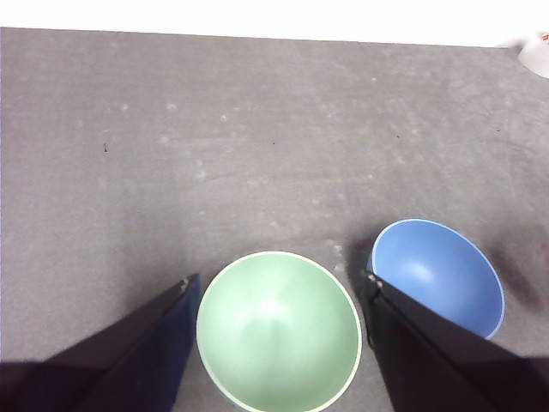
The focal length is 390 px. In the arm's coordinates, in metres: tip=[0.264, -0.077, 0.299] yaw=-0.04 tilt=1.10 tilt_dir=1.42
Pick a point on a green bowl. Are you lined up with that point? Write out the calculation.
Green bowl: at (279, 336)
Spot straight below the gripper: below the picture
Error right in the picture ≈ 0.053 m
Error up in the picture ≈ 0.102 m
Picture right, in the arm's axes = (cos(yaw), sin(yaw)) = (cos(-0.04), sin(-0.04)) = (0.999, -0.040)
Picture up, in the arm's axes = (-sin(yaw), cos(yaw)) = (0.040, 0.999)
Move = error right * picture right + error up * picture up = 0.053 * (0.999, -0.040) + 0.102 * (0.040, 0.999) = (0.057, 0.100) m
Target = tip + move = (0.264, -0.077) + (0.057, 0.100) = (0.321, 0.023) m
Distance to move = sqrt(0.057^2 + 0.100^2) = 0.115 m
Lined up (within 0.02 m)? 0.115 >= 0.02, so no
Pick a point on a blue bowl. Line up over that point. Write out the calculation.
Blue bowl: at (422, 257)
Spot straight below the gripper: below the picture
Error right in the picture ≈ 0.230 m
Error up in the picture ≈ 0.206 m
Picture right, in the arm's axes = (cos(yaw), sin(yaw)) = (cos(-0.04), sin(-0.04)) = (0.999, -0.040)
Picture up, in the arm's axes = (-sin(yaw), cos(yaw)) = (0.040, 0.999)
Move = error right * picture right + error up * picture up = 0.230 * (0.999, -0.040) + 0.206 * (0.040, 0.999) = (0.238, 0.197) m
Target = tip + move = (0.264, -0.077) + (0.238, 0.197) = (0.502, 0.120) m
Distance to move = sqrt(0.238^2 + 0.197^2) = 0.309 m
Lined up already (within 0.02 m)? 0.309 >= 0.02, so no
